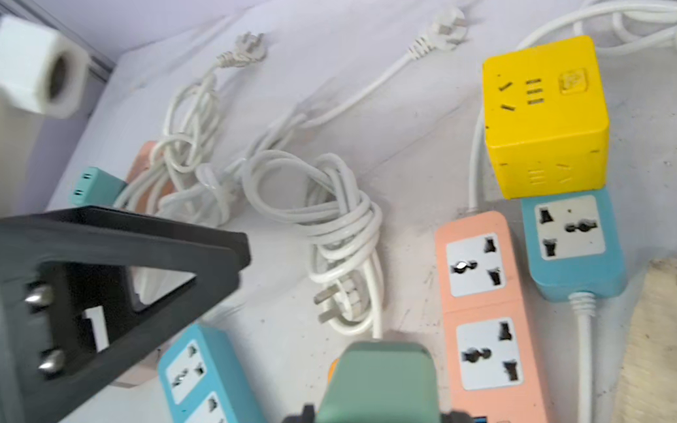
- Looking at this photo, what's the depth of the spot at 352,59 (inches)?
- approximately 18 in
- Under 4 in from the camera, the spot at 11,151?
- no
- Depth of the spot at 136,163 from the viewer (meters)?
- approximately 0.54 m
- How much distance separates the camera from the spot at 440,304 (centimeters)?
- approximately 30 cm
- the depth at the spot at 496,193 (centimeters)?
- approximately 31 cm
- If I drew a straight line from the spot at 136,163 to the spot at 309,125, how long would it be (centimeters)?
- approximately 24 cm
